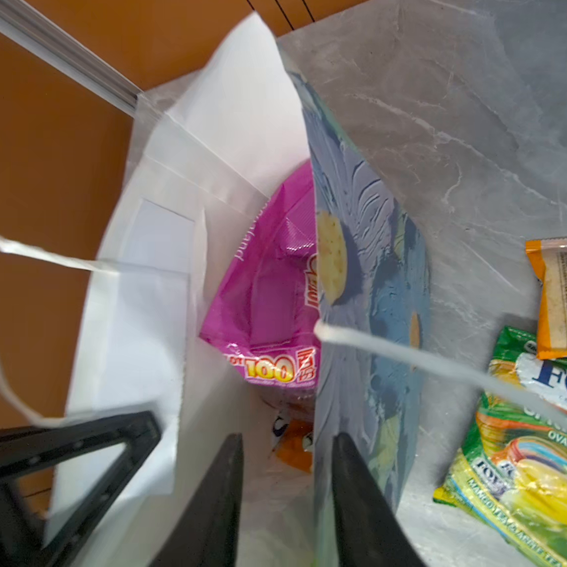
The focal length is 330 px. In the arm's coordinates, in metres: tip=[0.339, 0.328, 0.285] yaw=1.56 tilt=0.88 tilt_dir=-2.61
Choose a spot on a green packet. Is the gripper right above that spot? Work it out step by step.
Green packet: pixel (527, 478)
Where the gripper would land: (430, 381)
Gap right in the picture ≈ 0.066 m
Gap up in the picture ≈ -0.060 m
Picture right, in the arm's axes = (cos(yaw), sin(yaw)) = (cos(1.56), sin(1.56)) = (0.011, 1.000)
Picture up, in the arm's axes = (-sin(yaw), cos(yaw)) = (-1.000, 0.011)
Move = gap right · picture right + gap up · picture up = 0.066 · (0.011, 1.000) + (-0.060) · (-1.000, 0.011) = (0.061, 0.065) m
Goal = tip + move = (0.339, 0.328) + (0.061, 0.065) = (0.400, 0.393) m
Length of the move = √(0.061² + 0.065²) = 0.089 m
Lined up (within 0.02 m)? 0.089 ≥ 0.02, so no
